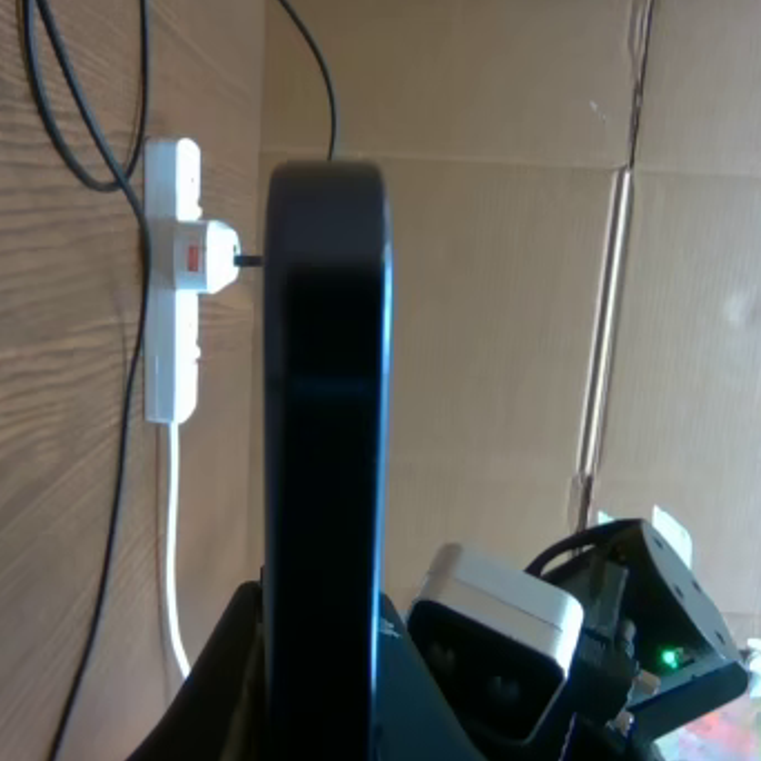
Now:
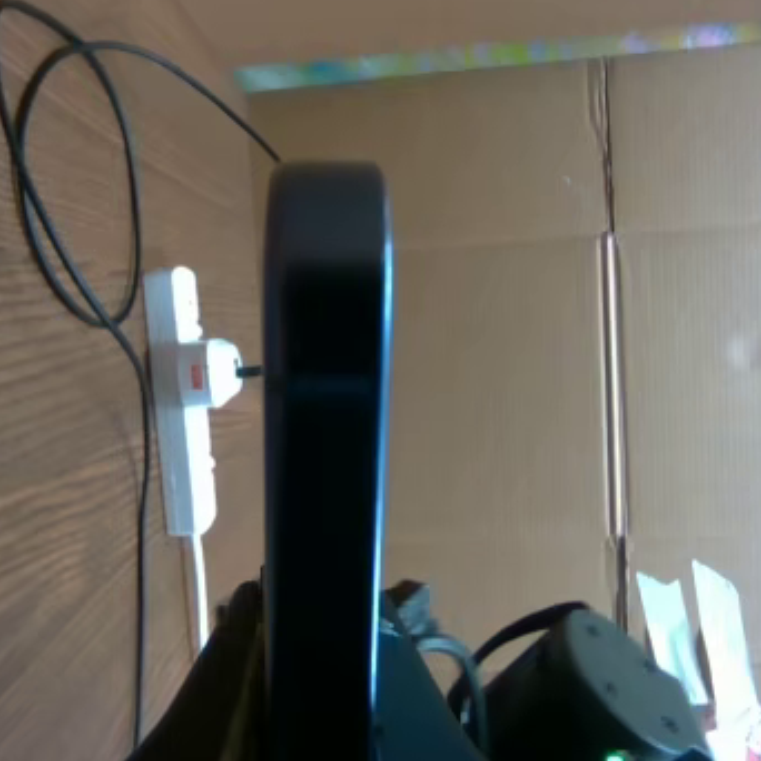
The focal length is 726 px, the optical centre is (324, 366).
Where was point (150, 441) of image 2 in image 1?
[140, 320]
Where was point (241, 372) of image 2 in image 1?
[239, 260]
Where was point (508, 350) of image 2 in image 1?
[506, 277]
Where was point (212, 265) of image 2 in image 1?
[217, 146]
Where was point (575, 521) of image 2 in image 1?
[546, 455]
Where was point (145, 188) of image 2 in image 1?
[156, 45]
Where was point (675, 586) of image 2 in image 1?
hidden
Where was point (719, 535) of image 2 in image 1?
[683, 484]
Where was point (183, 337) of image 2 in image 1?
[182, 215]
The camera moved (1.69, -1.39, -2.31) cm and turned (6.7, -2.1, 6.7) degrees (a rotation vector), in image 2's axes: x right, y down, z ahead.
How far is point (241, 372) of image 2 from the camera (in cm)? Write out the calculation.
In image 1: (239, 260)
Lens distortion: small
Corrected for the turn = (239, 260) rotated by (-6.7, 2.1, -6.7) degrees = (260, 355)
Parallax in x = 260 − 241 = 19 px
Pixels from centre = 260 − 324 = -64 px
Depth = (focal length × move right − pixels from centre × move ahead) / parallax = (726 × 1.69 − (-64) × (-2.31)) / 19 = (1226.94 − 147.84) / 19 = 1079.1 / 19 = 56.8 cm
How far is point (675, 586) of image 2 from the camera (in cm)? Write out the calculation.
In image 1: hidden, so can't triangulate
Depth by eye ≈ 92.2 cm
